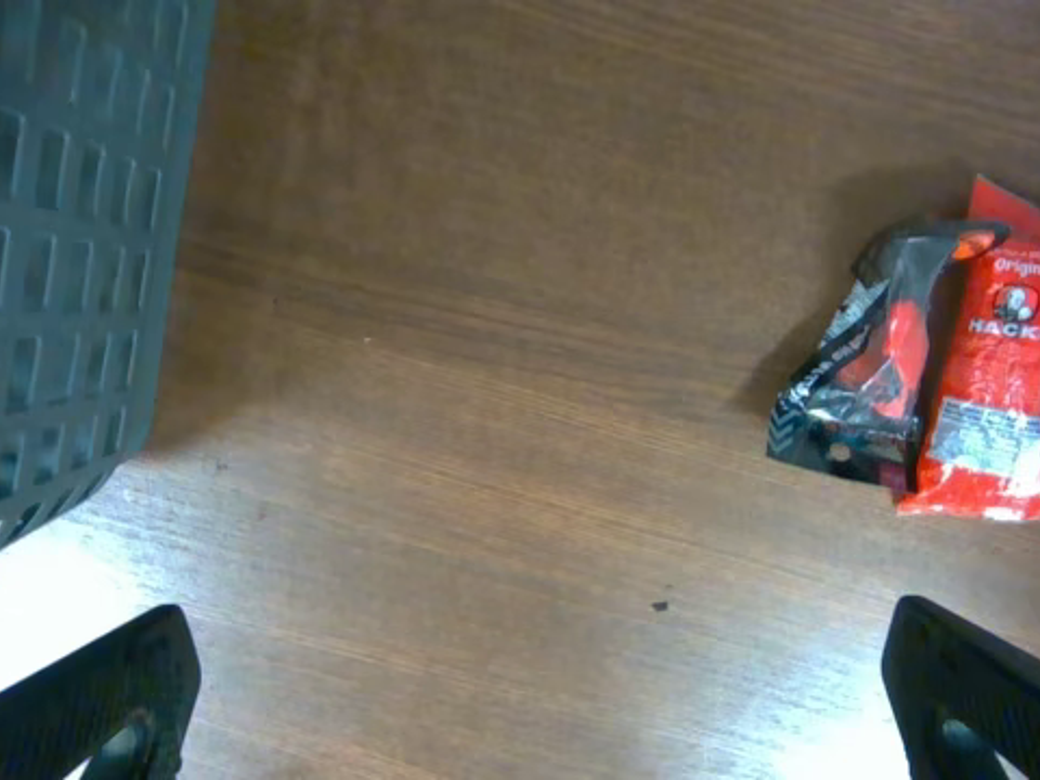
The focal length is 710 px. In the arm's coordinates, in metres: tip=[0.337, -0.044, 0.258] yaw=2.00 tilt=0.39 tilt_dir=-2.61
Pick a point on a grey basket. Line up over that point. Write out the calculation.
Grey basket: pixel (27, 98)
Where the gripper would land: (566, 424)
Offset right in the image ≈ -0.172 m
Offset up in the image ≈ 0.118 m
Image right, in the arm's axes = (cos(yaw), sin(yaw)) = (cos(2.00), sin(2.00)) = (-0.416, 0.909)
Image up, in the arm's axes = (-sin(yaw), cos(yaw)) = (-0.909, -0.416)
Move = offset right × image right + offset up × image up = -0.172 × (-0.416, 0.909) + 0.118 × (-0.909, -0.416) = (-0.036, -0.205) m
Goal = tip + move = (0.337, -0.044) + (-0.036, -0.205) = (0.301, -0.249) m
Distance to move = √((-0.036)² + (-0.205)²) = 0.208 m
Lined up already (within 0.02 m)? 0.208 ≥ 0.02, so no
